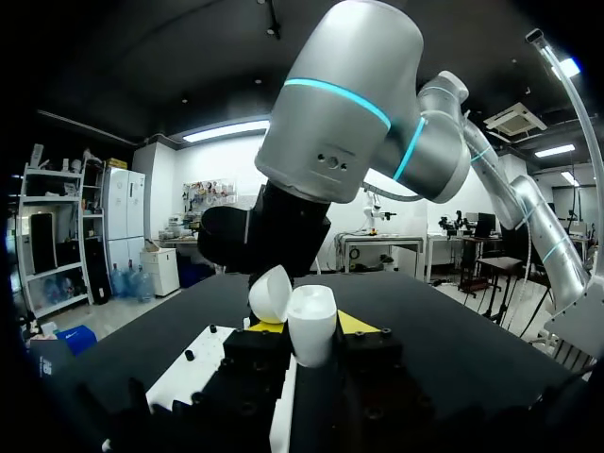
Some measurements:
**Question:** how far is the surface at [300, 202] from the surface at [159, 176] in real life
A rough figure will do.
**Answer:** 3904 millimeters

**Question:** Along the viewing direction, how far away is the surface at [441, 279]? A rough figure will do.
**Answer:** 2790 millimeters

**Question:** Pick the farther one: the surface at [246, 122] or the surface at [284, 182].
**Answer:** the surface at [246, 122]

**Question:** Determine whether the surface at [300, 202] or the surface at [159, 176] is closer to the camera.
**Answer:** the surface at [300, 202]

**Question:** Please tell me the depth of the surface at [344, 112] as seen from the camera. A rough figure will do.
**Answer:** 109 millimeters

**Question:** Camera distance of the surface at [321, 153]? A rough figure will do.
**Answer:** 123 millimeters

